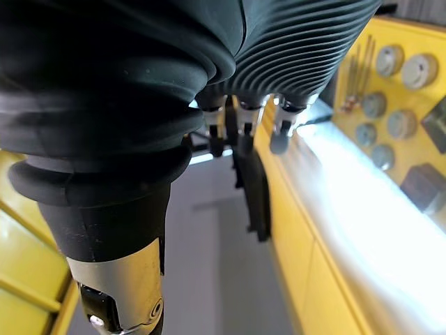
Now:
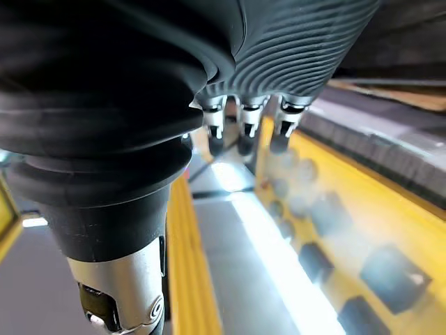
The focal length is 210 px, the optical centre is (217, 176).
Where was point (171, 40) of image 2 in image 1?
on the gripper
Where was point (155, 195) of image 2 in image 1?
on the gripper
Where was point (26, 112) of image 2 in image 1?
on the gripper
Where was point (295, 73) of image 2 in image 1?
on the gripper
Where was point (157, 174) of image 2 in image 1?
on the gripper
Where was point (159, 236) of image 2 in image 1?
on the gripper
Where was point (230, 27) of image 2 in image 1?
on the gripper
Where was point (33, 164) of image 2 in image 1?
on the gripper
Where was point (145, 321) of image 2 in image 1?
on the gripper
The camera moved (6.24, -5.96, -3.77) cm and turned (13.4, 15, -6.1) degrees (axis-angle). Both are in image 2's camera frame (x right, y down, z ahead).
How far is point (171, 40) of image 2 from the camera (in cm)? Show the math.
Match in image 1: it moves with the camera, so can't triangulate
Depth by eye ≈ 4.9 cm
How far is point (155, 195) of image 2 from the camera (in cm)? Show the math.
Match in image 1: it moves with the camera, so can't triangulate
Depth by eye ≈ 6.2 cm
